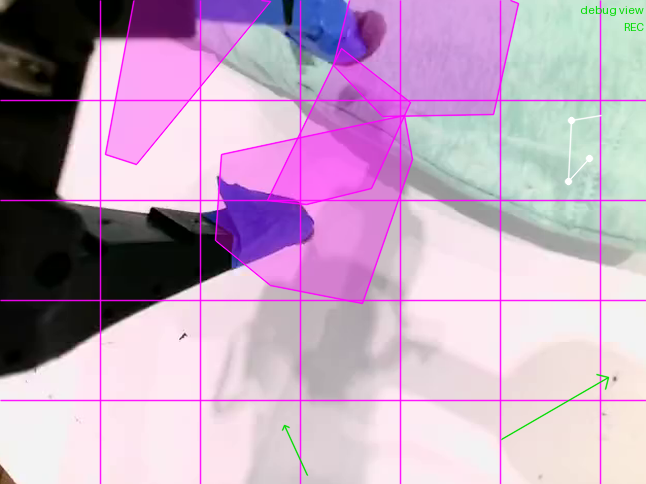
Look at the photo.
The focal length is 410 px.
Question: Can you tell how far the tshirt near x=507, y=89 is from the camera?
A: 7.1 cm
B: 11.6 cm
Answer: B

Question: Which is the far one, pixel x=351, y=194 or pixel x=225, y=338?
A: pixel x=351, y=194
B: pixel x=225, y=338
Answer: B

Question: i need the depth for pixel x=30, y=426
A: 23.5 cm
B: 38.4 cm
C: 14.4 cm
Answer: A

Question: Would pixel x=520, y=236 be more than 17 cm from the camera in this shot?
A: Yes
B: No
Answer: B

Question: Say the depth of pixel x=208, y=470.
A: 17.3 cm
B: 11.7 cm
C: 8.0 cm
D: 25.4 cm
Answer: A

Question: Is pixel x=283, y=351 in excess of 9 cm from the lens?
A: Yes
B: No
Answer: A

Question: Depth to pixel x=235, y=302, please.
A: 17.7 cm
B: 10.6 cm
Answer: A

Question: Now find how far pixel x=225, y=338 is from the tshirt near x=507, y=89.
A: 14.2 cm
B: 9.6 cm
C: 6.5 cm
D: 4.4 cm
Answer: A

